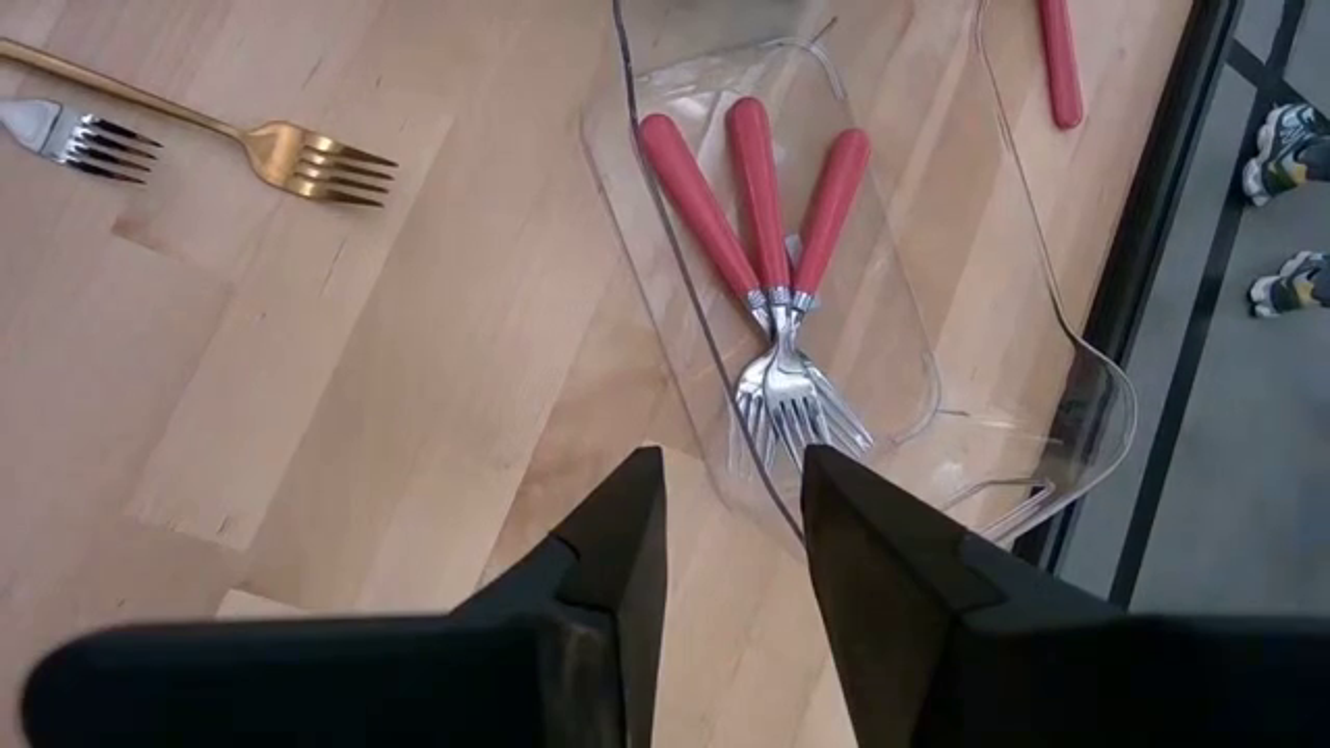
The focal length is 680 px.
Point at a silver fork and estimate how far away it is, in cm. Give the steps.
Location: (75, 138)
Opposite edges: (65, 166), (84, 113)
Size in pixels = √((84 − 65)² + (166 − 113)²) = 56 px
Real size ≈ 2.1 cm
Depth = focal length × real size / size in pixels = 680 × 2.1 / 56 = 25.5 cm
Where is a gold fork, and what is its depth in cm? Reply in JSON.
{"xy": [302, 163], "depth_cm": 27.8}
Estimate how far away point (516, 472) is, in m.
0.310
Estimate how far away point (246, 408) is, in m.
0.276
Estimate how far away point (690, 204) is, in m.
0.326
